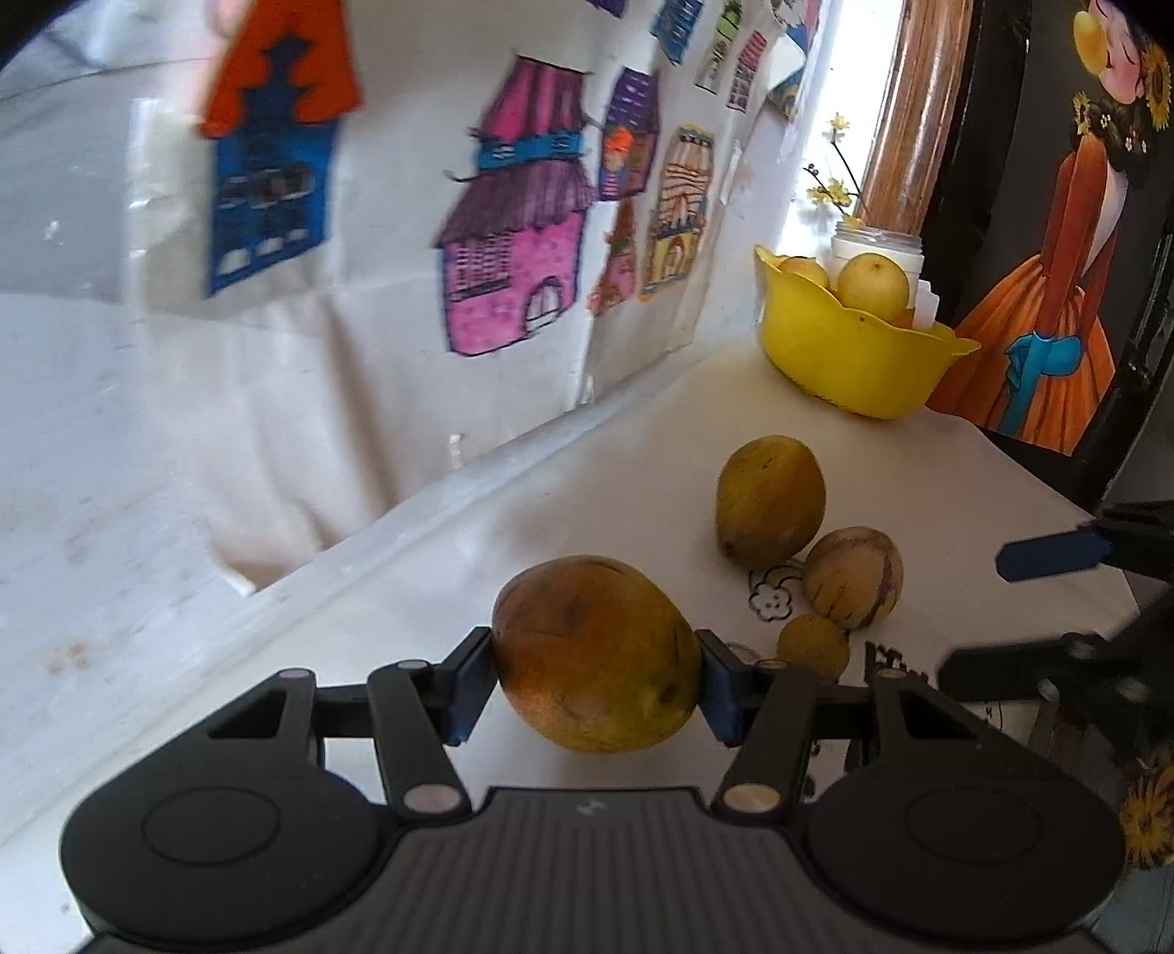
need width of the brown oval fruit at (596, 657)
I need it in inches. 1.9 inches
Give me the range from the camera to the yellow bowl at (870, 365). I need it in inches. 14.8 inches
